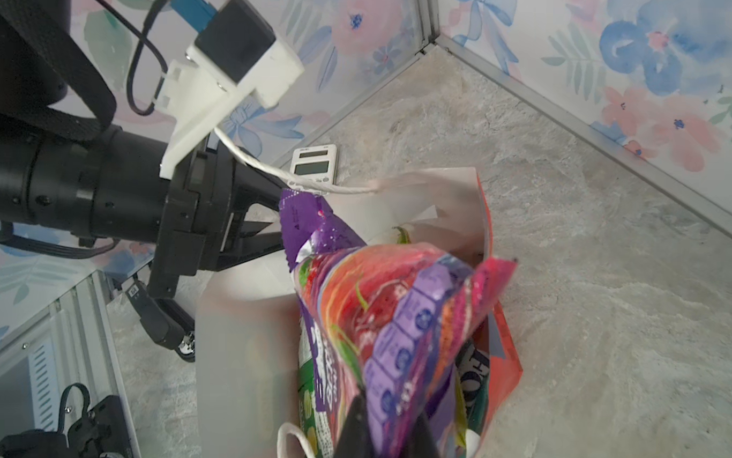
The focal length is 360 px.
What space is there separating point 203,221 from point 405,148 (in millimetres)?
423

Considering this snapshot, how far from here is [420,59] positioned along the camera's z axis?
2.121 feet

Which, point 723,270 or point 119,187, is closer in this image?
point 119,187

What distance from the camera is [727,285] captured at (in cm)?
37.3

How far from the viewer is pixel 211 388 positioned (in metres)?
0.239

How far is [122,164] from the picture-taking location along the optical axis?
0.640 ft

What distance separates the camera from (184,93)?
19.3 cm

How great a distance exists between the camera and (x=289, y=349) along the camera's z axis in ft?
1.023

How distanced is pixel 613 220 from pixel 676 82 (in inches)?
6.31

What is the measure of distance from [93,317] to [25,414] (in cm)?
13.8

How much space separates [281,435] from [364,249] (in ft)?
0.669

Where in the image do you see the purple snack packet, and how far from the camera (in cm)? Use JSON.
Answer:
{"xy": [374, 312], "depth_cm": 9.1}

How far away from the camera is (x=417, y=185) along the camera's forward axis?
239 millimetres

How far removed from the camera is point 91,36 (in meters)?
0.436

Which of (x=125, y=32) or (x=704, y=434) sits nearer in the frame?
(x=704, y=434)

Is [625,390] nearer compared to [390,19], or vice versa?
[625,390]

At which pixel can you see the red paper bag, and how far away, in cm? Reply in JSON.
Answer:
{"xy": [234, 333], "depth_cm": 26.7}

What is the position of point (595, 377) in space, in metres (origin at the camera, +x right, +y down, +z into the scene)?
(0.244, 0.147, 0.376)

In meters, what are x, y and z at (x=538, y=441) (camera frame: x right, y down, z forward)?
(0.177, 0.202, 0.369)
